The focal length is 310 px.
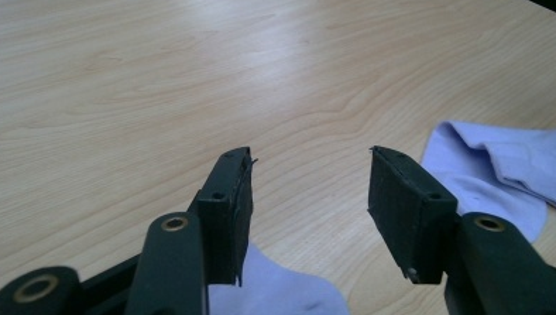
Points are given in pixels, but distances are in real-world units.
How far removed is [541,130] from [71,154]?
0.357 metres

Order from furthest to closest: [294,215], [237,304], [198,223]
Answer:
1. [294,215]
2. [237,304]
3. [198,223]

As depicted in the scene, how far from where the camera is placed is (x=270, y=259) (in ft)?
0.578

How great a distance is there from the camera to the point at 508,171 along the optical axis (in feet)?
0.644

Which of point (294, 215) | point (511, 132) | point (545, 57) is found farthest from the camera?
point (545, 57)

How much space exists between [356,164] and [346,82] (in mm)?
90

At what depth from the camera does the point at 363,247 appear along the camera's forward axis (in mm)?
183

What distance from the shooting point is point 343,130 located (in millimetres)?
239

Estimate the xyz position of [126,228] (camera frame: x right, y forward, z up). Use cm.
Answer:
(-9.2, 18.4, -4.3)

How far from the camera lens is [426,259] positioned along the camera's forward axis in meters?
0.073

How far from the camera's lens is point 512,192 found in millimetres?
206

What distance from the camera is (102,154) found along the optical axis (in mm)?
215

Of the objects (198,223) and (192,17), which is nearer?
(198,223)

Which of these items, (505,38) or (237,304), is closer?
(237,304)

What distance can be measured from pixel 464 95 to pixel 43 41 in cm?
40.0

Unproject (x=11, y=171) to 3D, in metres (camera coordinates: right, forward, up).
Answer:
(-0.179, 0.204, -0.009)

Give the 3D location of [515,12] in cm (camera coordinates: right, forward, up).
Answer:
(28.9, 36.6, 17.7)

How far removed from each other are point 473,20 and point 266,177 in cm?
32.4

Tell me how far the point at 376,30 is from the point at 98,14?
302mm

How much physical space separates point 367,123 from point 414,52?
11.9 cm

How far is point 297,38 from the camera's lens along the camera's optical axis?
12.30 inches

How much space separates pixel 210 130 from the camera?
23.3cm

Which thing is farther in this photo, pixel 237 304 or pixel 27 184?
pixel 27 184
